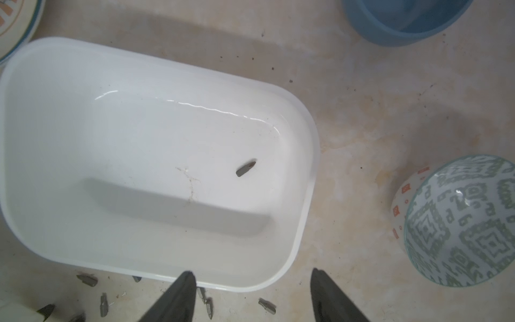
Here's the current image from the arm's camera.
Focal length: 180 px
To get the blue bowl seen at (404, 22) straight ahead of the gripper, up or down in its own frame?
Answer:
It's up in the gripper's frame.
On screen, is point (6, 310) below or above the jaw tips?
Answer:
In the shot, point (6, 310) is below the jaw tips.
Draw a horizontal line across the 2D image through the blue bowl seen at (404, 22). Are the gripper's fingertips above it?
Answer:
No.
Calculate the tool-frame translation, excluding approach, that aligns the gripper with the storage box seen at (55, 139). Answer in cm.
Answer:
It's 17.6 cm left and 3.8 cm up.
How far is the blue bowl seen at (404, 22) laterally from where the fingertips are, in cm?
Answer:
Probably 15.5 cm right.
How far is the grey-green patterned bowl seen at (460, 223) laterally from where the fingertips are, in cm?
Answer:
Probably 23.1 cm right.
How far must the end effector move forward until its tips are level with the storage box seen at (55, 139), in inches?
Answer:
Around 3.5 in to go.
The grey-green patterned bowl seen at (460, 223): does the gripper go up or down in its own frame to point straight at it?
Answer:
It's down.
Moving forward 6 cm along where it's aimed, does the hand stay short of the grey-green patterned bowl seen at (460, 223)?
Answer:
Yes
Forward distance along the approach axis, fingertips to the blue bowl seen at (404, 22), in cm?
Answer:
Close to 17.1 cm.
